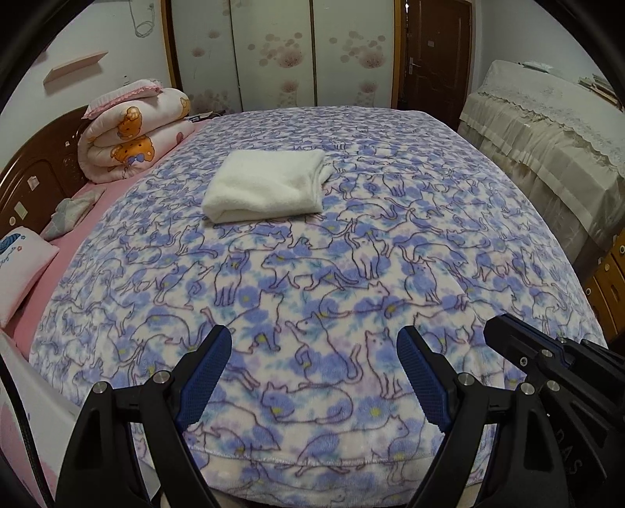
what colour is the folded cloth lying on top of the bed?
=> it's white.
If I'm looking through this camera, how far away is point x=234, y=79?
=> That's 164 cm.
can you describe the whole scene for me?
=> this is a bedroom seen from a camera with black gripper jaws at the bottom of the view. a large bed with a patterned cover fills most of the picture, with some folded bedding on it. behind it are a wardrobe with floral panels and a door.
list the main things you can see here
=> bed, patterned blanket, folded cloth, rolled quilt, pillow, headboard, wardrobe, door, wall shelf, covered furniture, gripper jaws
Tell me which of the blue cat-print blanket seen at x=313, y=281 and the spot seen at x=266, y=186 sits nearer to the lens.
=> It looks like the blue cat-print blanket is nearer.
